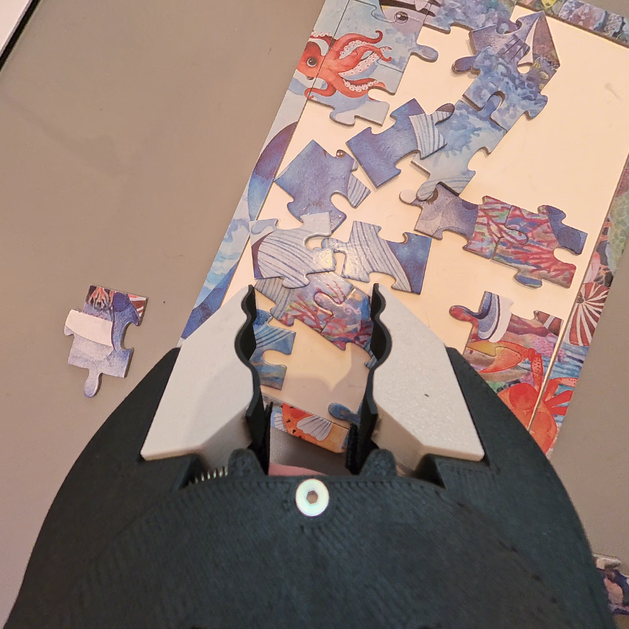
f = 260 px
depth from camera for the orange octopus at pixel column 343, row 64 Around 16.0 cm.
Not the pixel distance, the real one: how far is the grey-brown counter at pixel column 136, row 170 from the puzzle tray at pixel column 483, row 160? Around 20.6 cm.
Tell me the distance from the viewpoint to the grey-brown counter at pixel column 136, row 170. Around 15.5 cm.
Need depth of the puzzle tray at pixel column 483, row 160 from the camera. Around 15.7 cm.
From where this photo was taken, how far away is pixel column 20, row 352? Around 14.9 cm.
How far away from the viewer does pixel column 219, row 319 sit? Around 10.6 cm.
Measure the orange octopus at pixel column 343, row 64 to pixel column 222, row 162, straight line. Around 9.5 cm.
